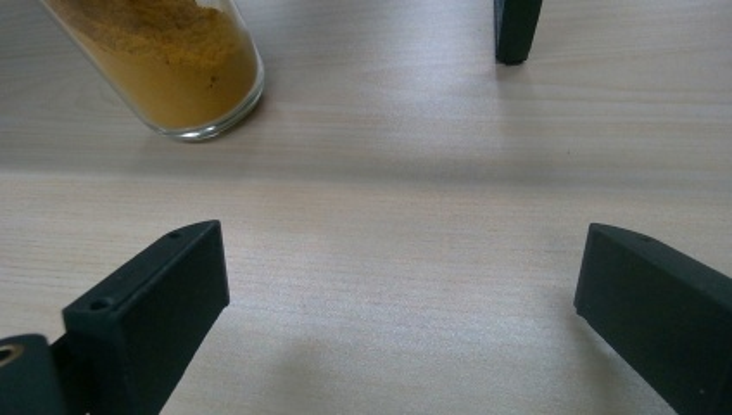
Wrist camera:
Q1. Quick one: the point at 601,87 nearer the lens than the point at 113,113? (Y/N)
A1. Y

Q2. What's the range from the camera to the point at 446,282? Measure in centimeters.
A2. 14.6

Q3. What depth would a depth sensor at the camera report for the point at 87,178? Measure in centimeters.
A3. 21.2

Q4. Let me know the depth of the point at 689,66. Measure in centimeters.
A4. 18.6

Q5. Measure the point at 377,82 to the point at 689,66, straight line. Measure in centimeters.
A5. 15.8

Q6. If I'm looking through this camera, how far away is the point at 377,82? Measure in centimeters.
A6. 21.6

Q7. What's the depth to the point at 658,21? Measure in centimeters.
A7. 20.7

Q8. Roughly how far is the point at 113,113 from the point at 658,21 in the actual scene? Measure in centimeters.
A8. 33.2

